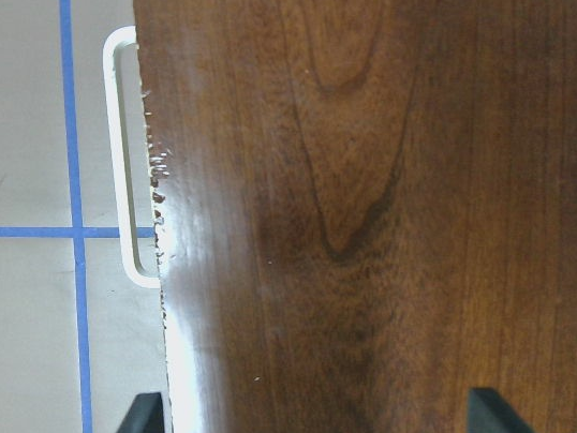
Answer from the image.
direct distance the surface at (123,366)–the surface at (133,222)	9.1 inches
farthest of the surface at (25,368) and the surface at (379,240)	the surface at (25,368)
point-to-point distance the surface at (471,1)–the surface at (25,368)	20.0 inches
the surface at (257,26)-to-surface at (123,366) depth gap	9.4 inches
farther from viewpoint the surface at (471,1) vs the surface at (133,222)	the surface at (133,222)
3D dist the surface at (551,259) to the surface at (257,26)	8.1 inches
the surface at (551,259) observed depth	11.0 inches
